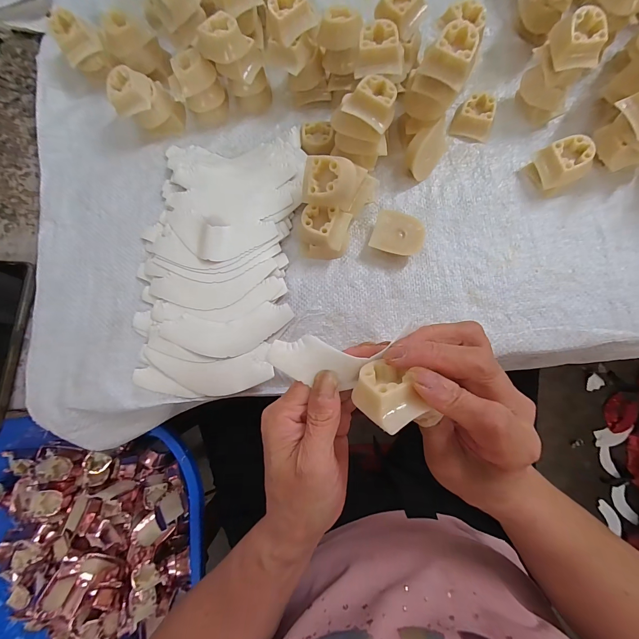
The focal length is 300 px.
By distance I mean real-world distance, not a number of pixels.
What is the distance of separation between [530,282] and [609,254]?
7.9 cm

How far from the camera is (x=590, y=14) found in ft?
0.818

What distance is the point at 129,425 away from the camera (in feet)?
0.954

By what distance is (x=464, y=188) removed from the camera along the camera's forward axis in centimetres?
29.7

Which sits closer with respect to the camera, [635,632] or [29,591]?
[635,632]

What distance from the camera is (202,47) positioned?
0.899ft

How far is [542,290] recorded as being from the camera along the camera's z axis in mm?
276

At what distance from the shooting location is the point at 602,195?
0.289 meters

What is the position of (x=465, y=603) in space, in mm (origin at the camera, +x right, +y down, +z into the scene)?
(104, 202, 213)

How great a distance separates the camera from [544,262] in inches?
11.04

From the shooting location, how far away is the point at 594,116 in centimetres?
30.5

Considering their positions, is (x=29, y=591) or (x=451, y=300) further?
(x=29, y=591)

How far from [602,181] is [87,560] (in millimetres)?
728

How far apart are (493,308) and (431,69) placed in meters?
0.207

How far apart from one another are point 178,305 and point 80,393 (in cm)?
11.6

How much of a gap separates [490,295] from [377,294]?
4.06 inches

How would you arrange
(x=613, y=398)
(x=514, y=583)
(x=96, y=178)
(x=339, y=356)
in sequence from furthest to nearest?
(x=613, y=398)
(x=96, y=178)
(x=514, y=583)
(x=339, y=356)

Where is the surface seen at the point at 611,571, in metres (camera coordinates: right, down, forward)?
(0.189, 0.163, 0.194)

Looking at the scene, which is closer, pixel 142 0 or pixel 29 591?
pixel 142 0

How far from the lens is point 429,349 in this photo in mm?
160

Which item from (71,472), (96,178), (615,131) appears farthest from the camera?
(71,472)

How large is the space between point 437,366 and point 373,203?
19.8 centimetres

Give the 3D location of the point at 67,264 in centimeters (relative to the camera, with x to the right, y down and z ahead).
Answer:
(-24.8, -5.4, 29.5)
